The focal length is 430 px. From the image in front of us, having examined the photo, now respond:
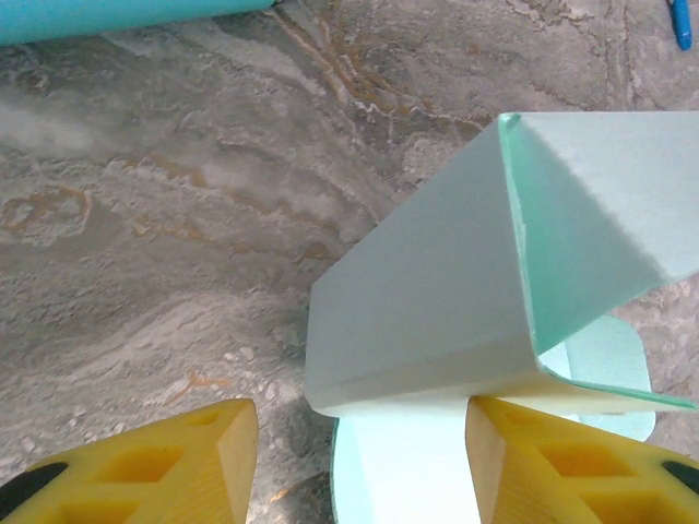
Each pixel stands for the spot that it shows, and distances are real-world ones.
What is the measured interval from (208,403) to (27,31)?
0.118 m

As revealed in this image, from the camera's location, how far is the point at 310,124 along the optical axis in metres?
0.171

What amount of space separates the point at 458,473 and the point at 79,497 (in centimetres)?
15.5

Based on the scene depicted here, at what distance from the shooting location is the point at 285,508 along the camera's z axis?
6.08 inches

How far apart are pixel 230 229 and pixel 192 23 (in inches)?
2.93

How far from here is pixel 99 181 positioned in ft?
0.435

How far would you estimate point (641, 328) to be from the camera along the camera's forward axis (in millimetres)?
281

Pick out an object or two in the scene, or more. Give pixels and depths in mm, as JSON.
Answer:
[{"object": "paper box", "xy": [437, 296], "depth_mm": 89}, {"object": "marbled table", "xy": [165, 218], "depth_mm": 141}, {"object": "teal-blue marker", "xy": [121, 16], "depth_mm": 122}]

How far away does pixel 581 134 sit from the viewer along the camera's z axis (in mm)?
77

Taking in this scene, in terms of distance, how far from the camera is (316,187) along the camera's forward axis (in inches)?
6.68

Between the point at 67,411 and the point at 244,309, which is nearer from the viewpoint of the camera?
the point at 67,411

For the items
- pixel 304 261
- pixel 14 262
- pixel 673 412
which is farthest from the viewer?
pixel 673 412

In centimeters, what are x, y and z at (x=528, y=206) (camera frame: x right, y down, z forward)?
(3.0, -1.0, 7.5)

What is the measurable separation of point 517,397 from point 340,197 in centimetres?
10.9

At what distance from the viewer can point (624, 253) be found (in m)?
0.064

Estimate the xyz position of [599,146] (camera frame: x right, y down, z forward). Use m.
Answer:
(0.044, -0.021, 0.077)

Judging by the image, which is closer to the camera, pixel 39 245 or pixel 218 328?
pixel 39 245

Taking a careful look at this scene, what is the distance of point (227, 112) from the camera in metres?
0.154
